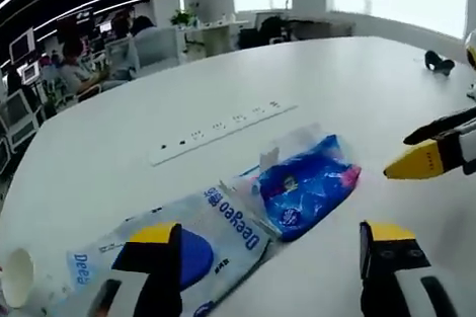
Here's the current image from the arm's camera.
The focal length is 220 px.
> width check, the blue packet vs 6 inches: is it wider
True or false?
False.
